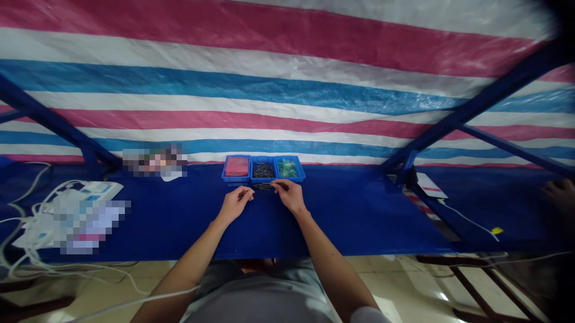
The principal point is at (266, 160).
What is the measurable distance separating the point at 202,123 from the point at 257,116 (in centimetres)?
18.8

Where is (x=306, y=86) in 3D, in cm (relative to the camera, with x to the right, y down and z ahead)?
(10.4, -25.7, 36.6)

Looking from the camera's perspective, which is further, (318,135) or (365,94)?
(318,135)

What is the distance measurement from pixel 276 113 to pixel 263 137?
127 millimetres

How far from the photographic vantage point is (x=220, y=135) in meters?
0.50

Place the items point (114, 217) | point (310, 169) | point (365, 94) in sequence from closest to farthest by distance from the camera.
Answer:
point (365, 94)
point (114, 217)
point (310, 169)

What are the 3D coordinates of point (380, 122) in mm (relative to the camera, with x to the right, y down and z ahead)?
(376, -169, 462)

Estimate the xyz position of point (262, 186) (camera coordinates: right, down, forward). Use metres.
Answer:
(-0.013, 0.120, 0.505)

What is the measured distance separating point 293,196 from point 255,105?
14.36 inches

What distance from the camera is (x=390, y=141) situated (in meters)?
0.52

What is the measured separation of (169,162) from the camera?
1.671 feet

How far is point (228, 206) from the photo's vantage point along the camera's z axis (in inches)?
15.35

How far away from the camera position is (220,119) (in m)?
0.47

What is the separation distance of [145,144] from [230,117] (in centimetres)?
30.1

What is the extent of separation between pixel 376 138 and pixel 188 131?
2.202ft

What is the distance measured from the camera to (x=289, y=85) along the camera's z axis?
36.4 cm

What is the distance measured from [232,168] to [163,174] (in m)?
0.24

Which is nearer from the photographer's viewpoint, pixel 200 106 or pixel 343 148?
pixel 200 106

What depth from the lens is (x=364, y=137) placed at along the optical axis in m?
0.53

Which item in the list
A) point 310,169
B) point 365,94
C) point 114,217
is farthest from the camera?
point 310,169

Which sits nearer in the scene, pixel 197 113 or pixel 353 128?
pixel 197 113

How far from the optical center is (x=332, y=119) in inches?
17.00

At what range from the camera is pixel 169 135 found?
472 mm
